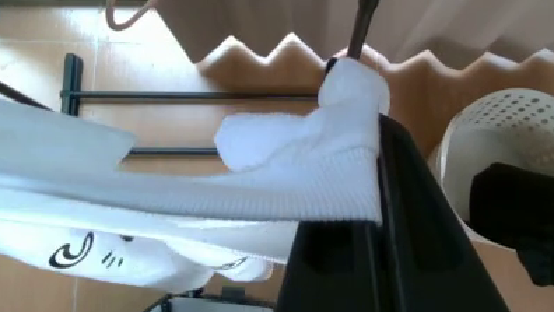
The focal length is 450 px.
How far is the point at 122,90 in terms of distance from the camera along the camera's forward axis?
133.7cm

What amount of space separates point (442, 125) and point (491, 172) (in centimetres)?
20.3

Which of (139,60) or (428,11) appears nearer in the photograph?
(428,11)

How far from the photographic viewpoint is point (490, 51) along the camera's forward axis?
120.4 centimetres

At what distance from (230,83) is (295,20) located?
0.274m

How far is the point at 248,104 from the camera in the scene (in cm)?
131.7

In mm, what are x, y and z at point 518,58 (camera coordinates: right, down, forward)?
(711, -289, 1241)

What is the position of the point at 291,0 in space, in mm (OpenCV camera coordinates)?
(38, -381, 1096)

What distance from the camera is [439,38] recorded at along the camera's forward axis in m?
1.160

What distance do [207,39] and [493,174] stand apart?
0.850 metres

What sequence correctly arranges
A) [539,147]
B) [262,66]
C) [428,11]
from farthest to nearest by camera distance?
[262,66] → [539,147] → [428,11]

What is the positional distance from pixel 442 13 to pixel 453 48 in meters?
0.239

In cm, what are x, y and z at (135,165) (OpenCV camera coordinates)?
(-38.7, 2.6, 129.6)

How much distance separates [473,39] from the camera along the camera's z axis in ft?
3.634

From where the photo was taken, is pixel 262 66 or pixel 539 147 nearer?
pixel 539 147

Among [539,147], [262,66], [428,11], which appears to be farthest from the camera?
[262,66]

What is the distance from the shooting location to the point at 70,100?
131.6 cm

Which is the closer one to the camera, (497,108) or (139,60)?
(497,108)

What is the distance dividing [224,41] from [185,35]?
0.566 feet

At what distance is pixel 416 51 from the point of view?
1224 millimetres

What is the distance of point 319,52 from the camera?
1.245m

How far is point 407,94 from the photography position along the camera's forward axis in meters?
1.301

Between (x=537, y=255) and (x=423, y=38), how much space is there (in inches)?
23.28
